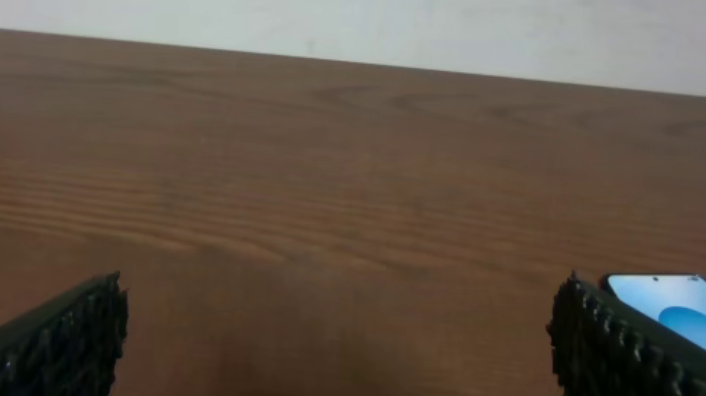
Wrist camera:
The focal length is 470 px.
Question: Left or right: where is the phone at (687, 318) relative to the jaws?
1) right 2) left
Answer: 1)

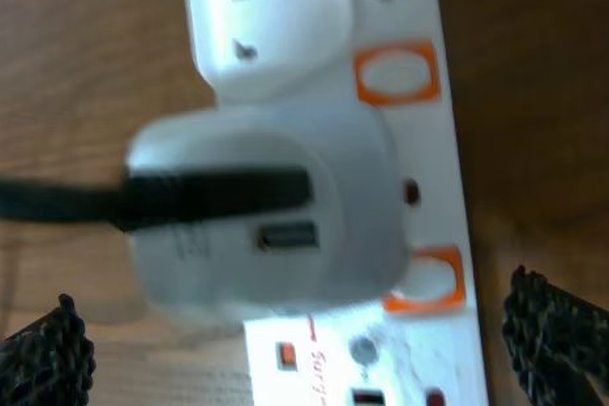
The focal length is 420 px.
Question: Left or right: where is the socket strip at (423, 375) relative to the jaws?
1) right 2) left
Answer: 1)

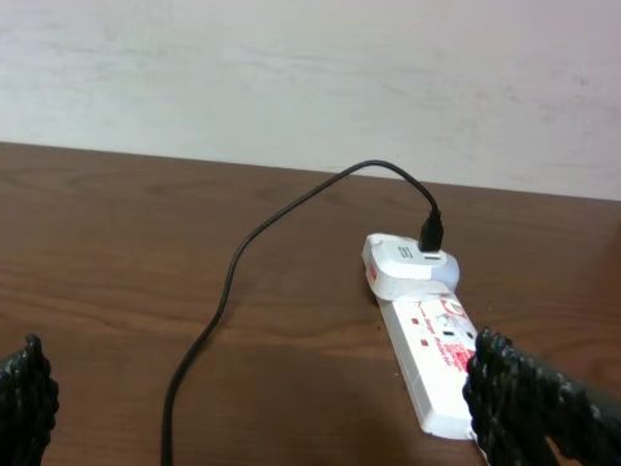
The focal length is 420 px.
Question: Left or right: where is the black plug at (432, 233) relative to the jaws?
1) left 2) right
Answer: 2)

